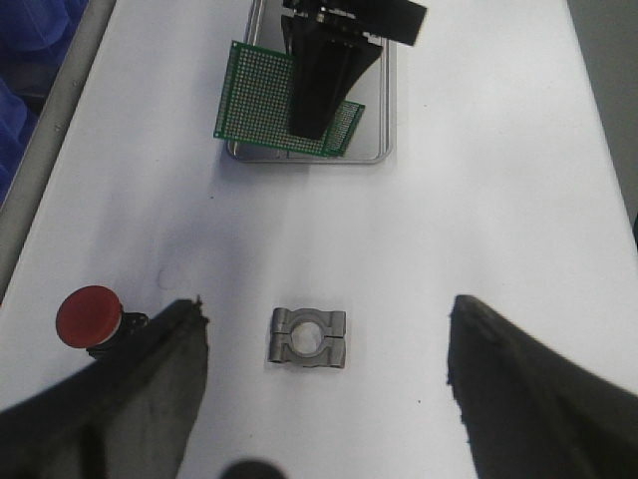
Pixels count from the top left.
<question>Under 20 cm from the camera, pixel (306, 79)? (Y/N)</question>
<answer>N</answer>
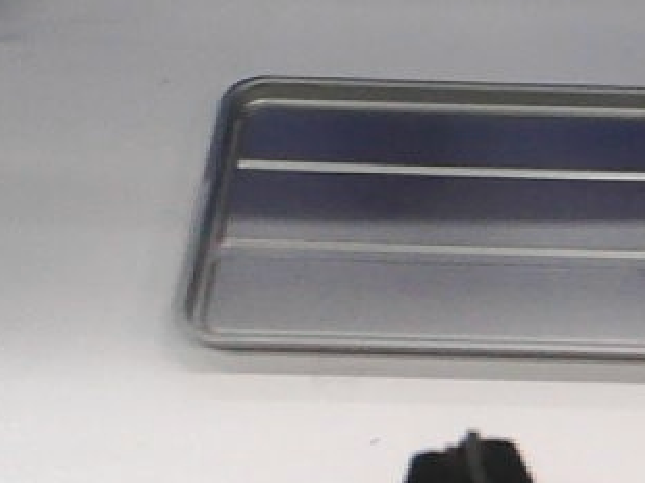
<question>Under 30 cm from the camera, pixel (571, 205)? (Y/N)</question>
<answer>N</answer>
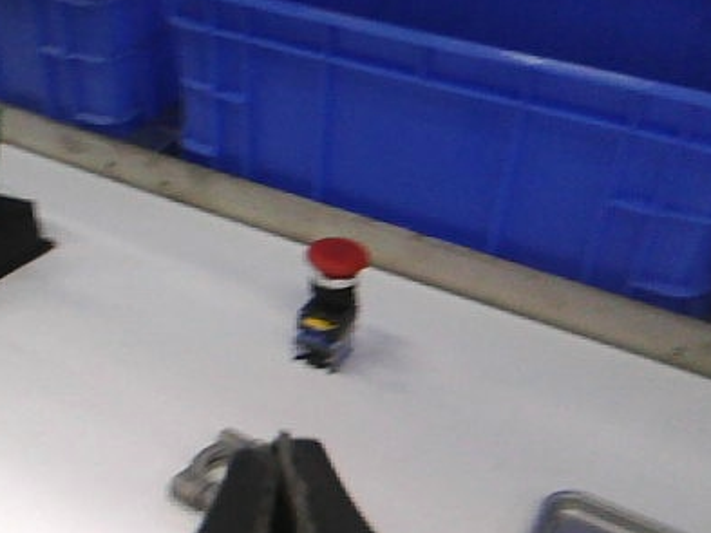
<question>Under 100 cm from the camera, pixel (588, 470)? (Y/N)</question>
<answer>Y</answer>
